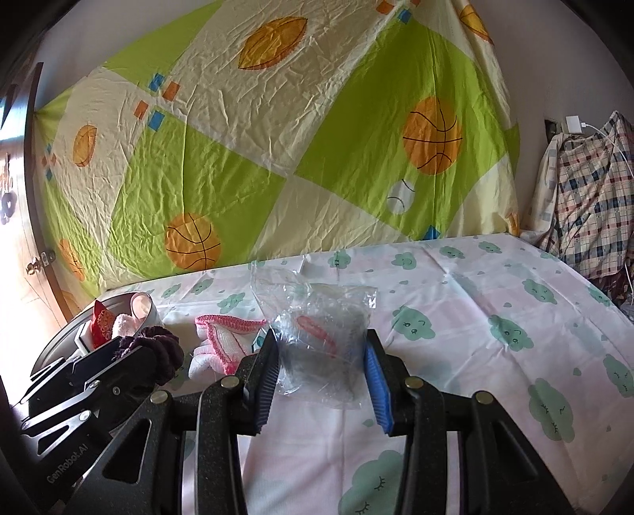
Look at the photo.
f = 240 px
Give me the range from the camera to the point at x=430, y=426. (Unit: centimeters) 5.3 cm.
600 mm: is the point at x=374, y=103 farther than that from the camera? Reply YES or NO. NO.
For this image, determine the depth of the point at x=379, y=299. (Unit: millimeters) 315 mm.
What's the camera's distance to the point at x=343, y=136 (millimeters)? 401 mm.
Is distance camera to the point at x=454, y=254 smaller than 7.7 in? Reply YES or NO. NO.
